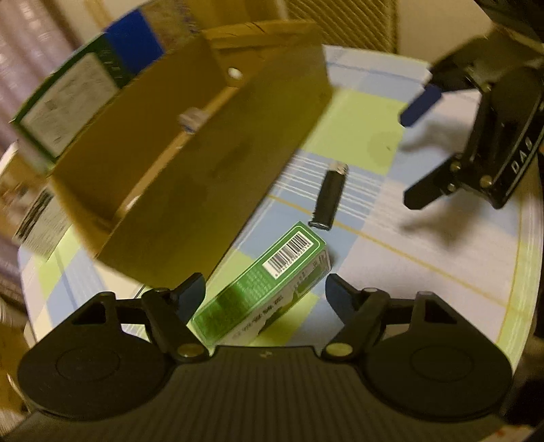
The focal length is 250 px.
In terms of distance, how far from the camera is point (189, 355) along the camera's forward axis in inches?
2.26

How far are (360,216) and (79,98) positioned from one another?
0.429m

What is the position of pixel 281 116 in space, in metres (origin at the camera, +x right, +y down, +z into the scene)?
(0.016, -0.102, 0.246)

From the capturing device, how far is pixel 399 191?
23.6 centimetres

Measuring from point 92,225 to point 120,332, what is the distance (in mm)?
196

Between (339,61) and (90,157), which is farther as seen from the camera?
(339,61)

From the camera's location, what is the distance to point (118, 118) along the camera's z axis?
0.956 ft

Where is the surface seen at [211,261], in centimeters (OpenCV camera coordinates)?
(-5.2, 4.4, 24.3)

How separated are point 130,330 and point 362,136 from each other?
36.2 centimetres

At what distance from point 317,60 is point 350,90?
0.105 m

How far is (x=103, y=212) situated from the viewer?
32.4 cm

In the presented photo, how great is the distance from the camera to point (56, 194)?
0.199 m

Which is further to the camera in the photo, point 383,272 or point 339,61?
point 339,61

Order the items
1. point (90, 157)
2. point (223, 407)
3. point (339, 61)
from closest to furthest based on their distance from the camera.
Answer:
point (223, 407)
point (90, 157)
point (339, 61)

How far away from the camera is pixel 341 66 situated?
38.5cm

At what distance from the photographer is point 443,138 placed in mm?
249

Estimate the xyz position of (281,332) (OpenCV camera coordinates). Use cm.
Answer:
(1.4, 10.0, 20.2)

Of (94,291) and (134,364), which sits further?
(94,291)

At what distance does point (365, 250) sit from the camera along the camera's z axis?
0.217 metres

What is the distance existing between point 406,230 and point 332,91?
9.90 inches

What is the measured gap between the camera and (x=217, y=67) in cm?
39.1

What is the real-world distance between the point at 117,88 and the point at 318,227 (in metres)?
0.383

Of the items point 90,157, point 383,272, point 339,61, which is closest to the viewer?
point 383,272
